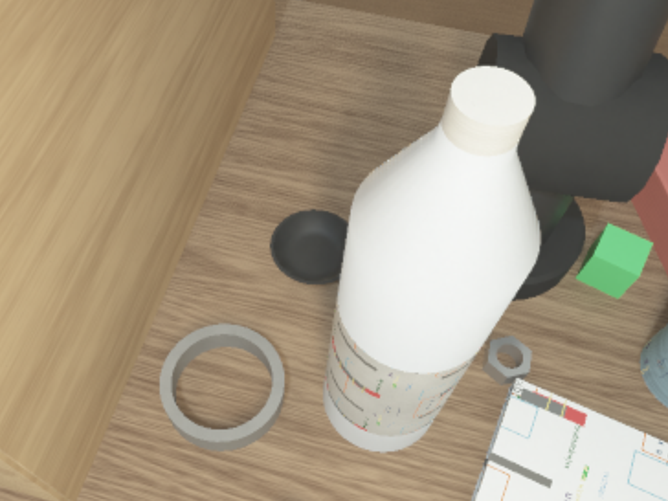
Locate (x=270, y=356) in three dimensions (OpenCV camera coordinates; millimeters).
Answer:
(-48, 82, 485)

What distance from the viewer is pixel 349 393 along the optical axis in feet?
1.344

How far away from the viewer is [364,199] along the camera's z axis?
297mm

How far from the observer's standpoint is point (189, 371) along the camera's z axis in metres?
0.498

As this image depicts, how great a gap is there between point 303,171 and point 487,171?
379mm

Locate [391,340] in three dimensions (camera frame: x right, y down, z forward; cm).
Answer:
(2.9, 4.5, 32.2)

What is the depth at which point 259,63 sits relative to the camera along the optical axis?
2.226 feet

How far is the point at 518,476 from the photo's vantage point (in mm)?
457

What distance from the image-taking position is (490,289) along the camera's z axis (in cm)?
28.1

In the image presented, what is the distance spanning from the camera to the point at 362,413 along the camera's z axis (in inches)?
16.52

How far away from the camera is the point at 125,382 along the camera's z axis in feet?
1.597

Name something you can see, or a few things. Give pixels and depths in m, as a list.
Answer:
- bowl [311,246]: 0.566 m
- block [613,261]: 0.538 m
